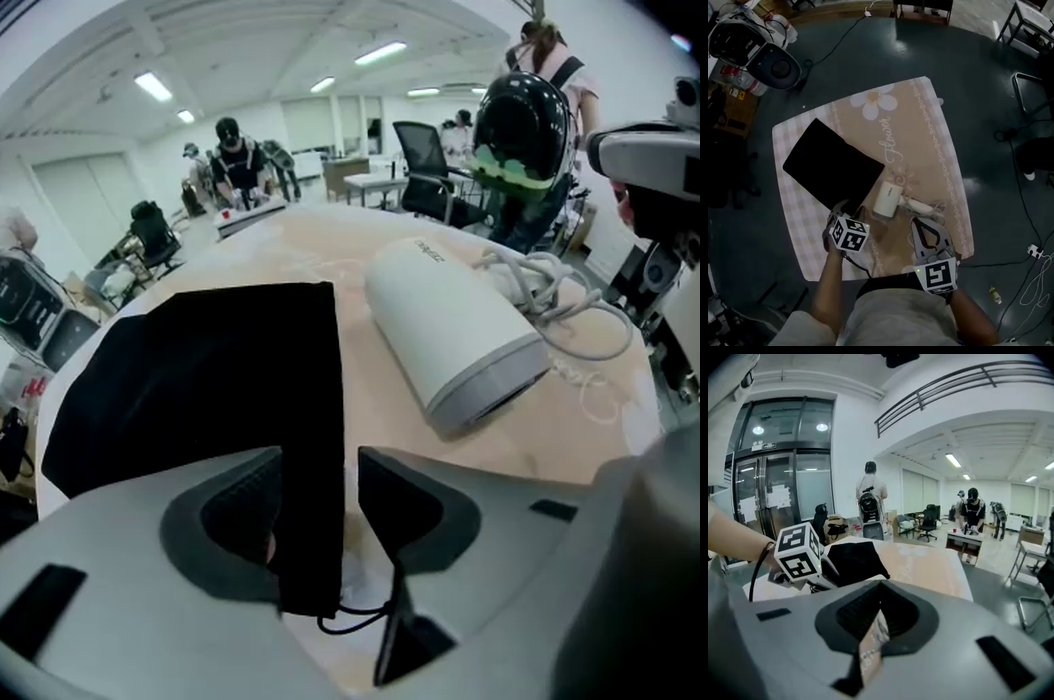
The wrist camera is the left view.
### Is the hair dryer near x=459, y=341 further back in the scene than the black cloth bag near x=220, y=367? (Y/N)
N

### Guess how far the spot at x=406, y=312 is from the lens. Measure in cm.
11.5 centimeters

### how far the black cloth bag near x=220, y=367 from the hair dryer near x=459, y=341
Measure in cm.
16.0 centimeters

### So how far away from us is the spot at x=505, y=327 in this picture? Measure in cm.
8.4 centimeters

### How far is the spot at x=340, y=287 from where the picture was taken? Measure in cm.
21.4 centimeters

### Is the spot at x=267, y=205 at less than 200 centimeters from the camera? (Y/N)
Y

